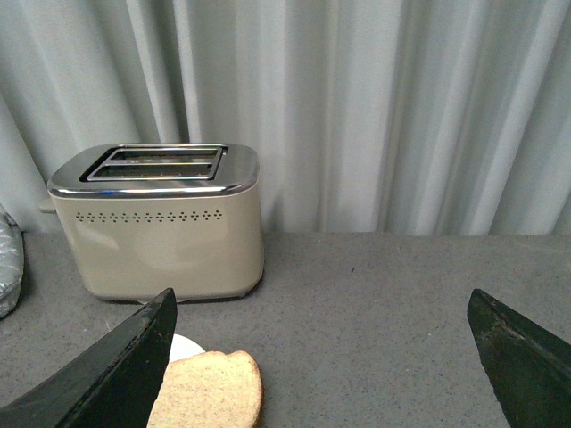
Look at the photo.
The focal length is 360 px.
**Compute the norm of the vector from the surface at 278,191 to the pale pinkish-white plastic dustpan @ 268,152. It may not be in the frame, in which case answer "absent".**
absent

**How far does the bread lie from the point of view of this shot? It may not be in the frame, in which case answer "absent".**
35.6 cm, roughly.

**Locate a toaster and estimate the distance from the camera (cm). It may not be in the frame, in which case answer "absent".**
161,232, 42.5 cm

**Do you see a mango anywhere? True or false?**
false

